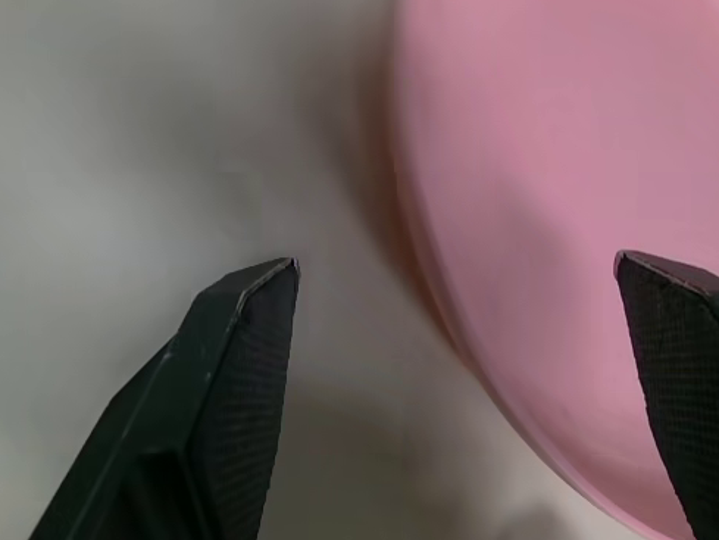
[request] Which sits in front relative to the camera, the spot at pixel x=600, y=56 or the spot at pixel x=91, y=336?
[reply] The spot at pixel x=91, y=336 is the nearer one.
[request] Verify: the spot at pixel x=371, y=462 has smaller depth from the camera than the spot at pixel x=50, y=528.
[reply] No.
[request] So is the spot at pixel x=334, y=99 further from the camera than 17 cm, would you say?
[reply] No.
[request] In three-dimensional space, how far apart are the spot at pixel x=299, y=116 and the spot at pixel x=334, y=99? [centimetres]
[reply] Approximately 1.0 cm.
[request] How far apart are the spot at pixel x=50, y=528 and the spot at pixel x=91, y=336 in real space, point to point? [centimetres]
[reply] That's roughly 4.3 cm.
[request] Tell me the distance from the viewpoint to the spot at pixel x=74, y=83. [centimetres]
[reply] It's roughly 10.4 cm from the lens.
